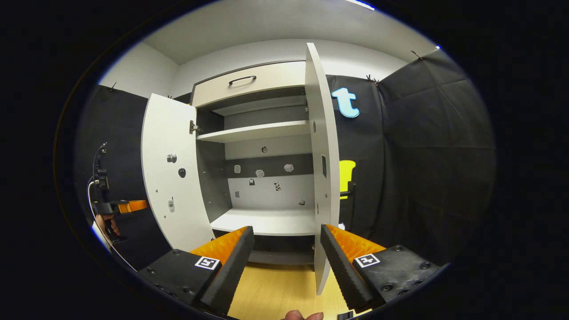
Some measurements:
[request] Work out how much farther the point at x=210, y=112 lies from the camera than the point at x=321, y=118 does. (Unit: cm) Reply in plain English.
[reply] With the point at x=321, y=118 set to zero depth, the point at x=210, y=112 sits at 38.0 centimeters.
[request] When you look at this photo, can you tell me which of the two, the point at x=294, y=134 or the shoe cabinet at x=262, y=178, is positioned farther away from the camera that took it? Reply in plain English.
[reply] Out of the point at x=294, y=134 and the shoe cabinet at x=262, y=178, the one further from the camera is the shoe cabinet at x=262, y=178.
[request] Straight-line distance, the shoe cabinet at x=262, y=178 to the point at x=294, y=134 (cm)? Reply in plain English.
[reply] The 3D distance between the shoe cabinet at x=262, y=178 and the point at x=294, y=134 comes to 33.7 centimeters.
[request] Looking at this photo, what's the depth of the point at x=181, y=229 (cm)? Reply in plain English.
[reply] The camera depth at the point at x=181, y=229 is 36.4 centimeters.
[request] what depth is the point at x=226, y=129 at
(Unit: cm) Reply in plain English.
[reply] Judging by eye, the point at x=226, y=129 is 77.5 centimeters from the camera.
[request] I want to know how far the point at x=283, y=254 is from the point at x=226, y=129. (Unit: cm) Reply in plain English.
[reply] The distance of the point at x=283, y=254 from the point at x=226, y=129 is about 89.1 centimeters.
[request] Give the depth of the point at x=223, y=144 relative to the camera. (Unit: cm) Reply in plain English.
[reply] Looking through the camera, the point at x=223, y=144 is about 77.5 centimeters away.
[request] Where along the depth axis is the point at x=283, y=254, counting from the camera (cm)? Reply in plain English.
[reply] The distance from the camera to the point at x=283, y=254 is 64.9 centimeters.
